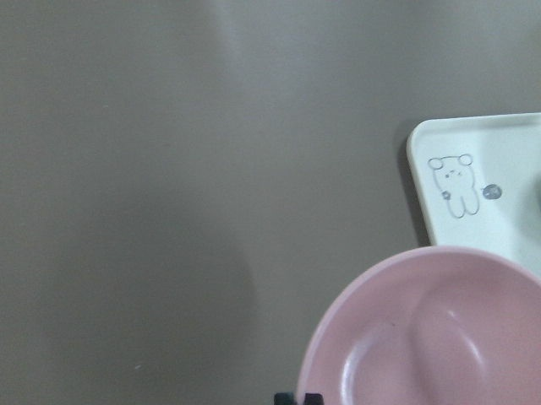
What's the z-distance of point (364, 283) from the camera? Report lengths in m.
It's roughly 0.182 m from the lens.
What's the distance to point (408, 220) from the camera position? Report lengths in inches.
14.3 in, roughly.
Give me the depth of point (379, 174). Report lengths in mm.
Its depth is about 365 mm.
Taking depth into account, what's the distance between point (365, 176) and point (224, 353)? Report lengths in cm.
approx 19.4 cm
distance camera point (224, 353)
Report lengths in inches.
Close to 10.9 in.
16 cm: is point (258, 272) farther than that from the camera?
Yep.
